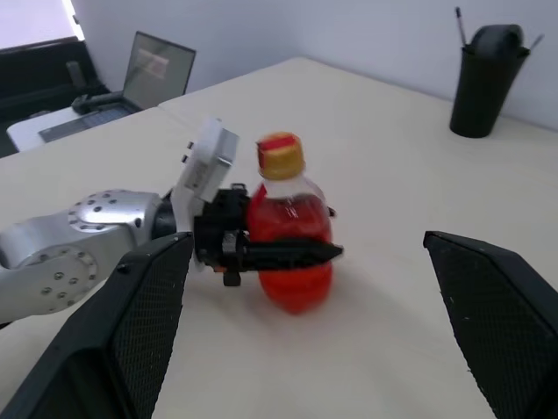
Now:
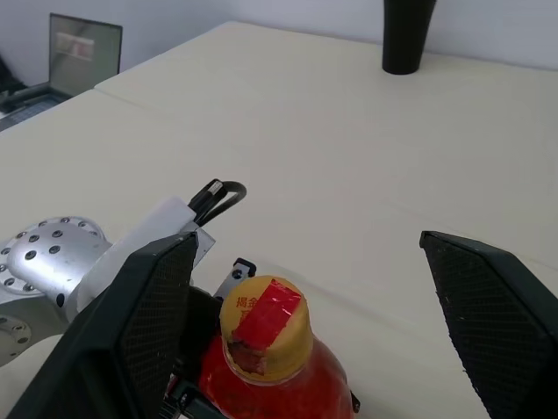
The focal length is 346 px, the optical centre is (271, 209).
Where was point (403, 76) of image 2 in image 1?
[471, 139]
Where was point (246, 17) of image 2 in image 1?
[315, 55]
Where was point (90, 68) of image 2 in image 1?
[160, 84]
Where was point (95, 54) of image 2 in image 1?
[167, 73]
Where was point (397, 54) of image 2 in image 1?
[467, 116]
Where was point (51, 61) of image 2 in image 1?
[129, 74]
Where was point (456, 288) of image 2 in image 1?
on the gripper
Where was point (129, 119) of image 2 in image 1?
[178, 139]
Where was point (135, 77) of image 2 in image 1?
[195, 100]
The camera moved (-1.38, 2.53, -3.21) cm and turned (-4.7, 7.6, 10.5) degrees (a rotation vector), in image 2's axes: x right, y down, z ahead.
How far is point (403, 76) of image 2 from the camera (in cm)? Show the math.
Match in image 1: (471, 139)
Lens distortion: small
With the camera's turn undone = (471, 139) rotated by (4.7, -7.6, -10.5) degrees = (400, 84)
Parallax in y = 84 - 76 = 8 px, too small to triangulate
Depth ≈ 56.0 cm
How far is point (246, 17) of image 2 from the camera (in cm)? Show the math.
Match in image 1: (315, 55)
Lens distortion: small
With the camera's turn undone = (315, 55) rotated by (4.7, -7.6, -10.5) degrees = (237, 19)
Parallax in x = 237 - 246 = -9 px, too small to triangulate
Depth ≈ 82.3 cm
